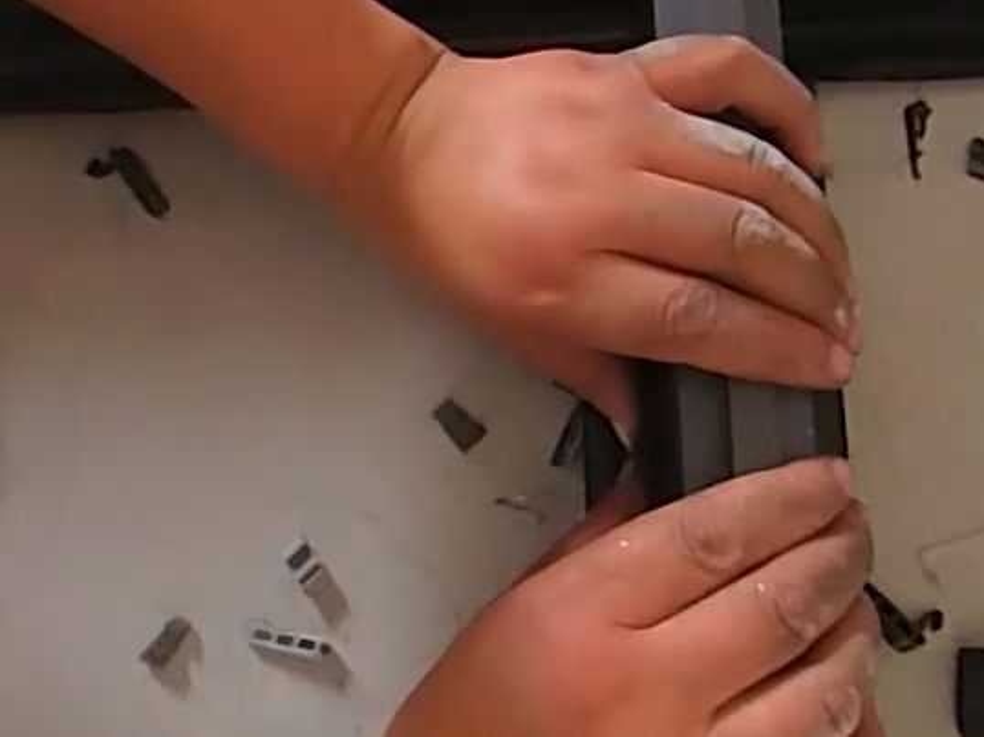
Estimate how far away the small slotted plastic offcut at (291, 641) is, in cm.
35.0
